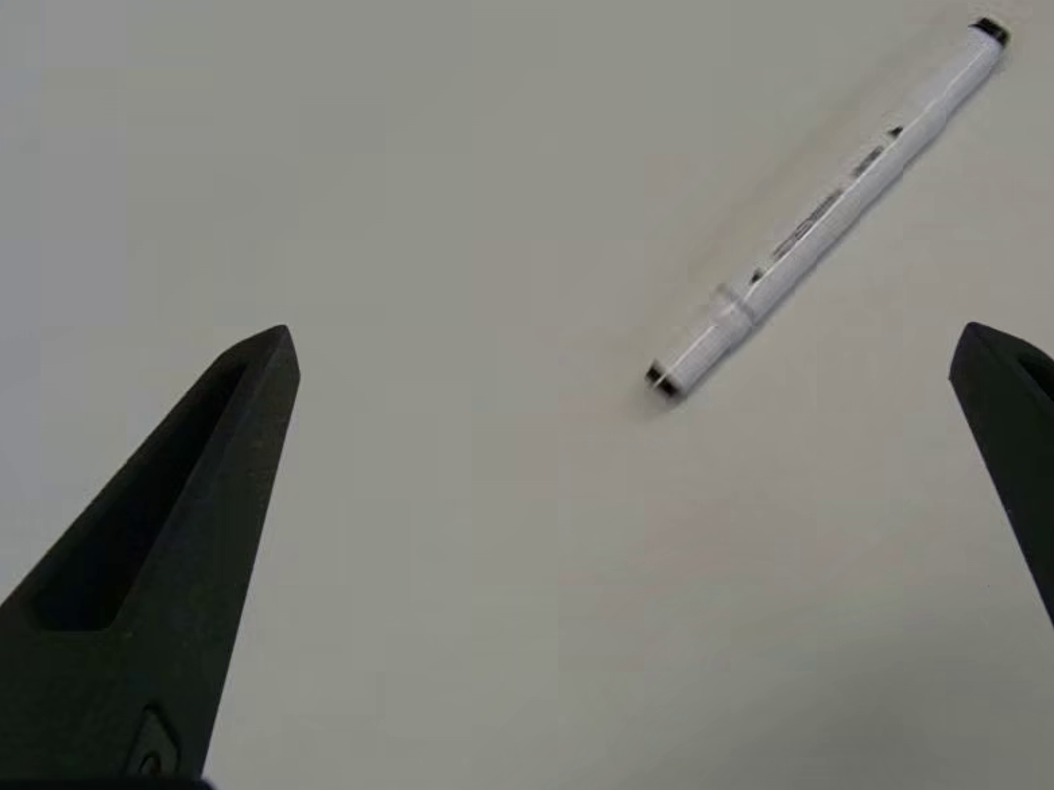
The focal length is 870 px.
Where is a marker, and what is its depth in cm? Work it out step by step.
Location: (747, 297)
Endpoints: (657, 388), (1005, 30)
Size in the image = √((1005 - 657)² + (388 - 30)²) = 499 px
Actual size ≈ 15.5 cm
Depth = focal length · actual size / size in the image = 870 · 15.5 / 499 = 27.0 cm
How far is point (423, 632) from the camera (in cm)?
29.0
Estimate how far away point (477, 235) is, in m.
0.310
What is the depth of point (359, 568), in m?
0.300
